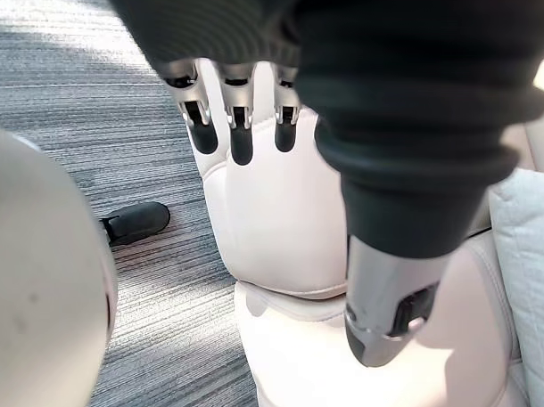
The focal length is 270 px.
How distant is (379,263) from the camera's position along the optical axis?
0.070m

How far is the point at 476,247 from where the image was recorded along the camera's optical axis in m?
0.397

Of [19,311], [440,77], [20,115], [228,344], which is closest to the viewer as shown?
[440,77]

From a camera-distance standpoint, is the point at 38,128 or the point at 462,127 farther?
the point at 38,128

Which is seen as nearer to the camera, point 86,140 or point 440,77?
point 440,77

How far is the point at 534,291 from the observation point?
332 mm

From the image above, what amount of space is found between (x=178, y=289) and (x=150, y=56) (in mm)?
585

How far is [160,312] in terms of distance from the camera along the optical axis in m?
0.569

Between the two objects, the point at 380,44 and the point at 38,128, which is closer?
the point at 380,44

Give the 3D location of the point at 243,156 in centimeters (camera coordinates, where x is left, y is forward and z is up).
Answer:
(1.9, 18.5, 3.2)

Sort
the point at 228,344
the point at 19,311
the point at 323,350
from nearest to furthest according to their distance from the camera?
the point at 19,311 → the point at 323,350 → the point at 228,344

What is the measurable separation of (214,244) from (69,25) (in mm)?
529

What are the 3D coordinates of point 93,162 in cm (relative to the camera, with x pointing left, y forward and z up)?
(34.3, 53.0, 7.8)

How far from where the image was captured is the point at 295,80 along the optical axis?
6.3cm

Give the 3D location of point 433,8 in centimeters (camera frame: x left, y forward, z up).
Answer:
(-2.6, 4.4, 3.1)

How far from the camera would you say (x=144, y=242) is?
57.6 cm

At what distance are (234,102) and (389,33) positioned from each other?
0.113m

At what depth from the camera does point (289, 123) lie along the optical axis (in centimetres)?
16.2

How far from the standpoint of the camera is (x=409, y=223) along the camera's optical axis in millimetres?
62

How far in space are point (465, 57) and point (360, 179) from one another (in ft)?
0.090

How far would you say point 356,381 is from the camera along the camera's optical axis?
285 millimetres

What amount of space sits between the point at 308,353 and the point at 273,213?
0.167 m

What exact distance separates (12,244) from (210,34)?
120mm
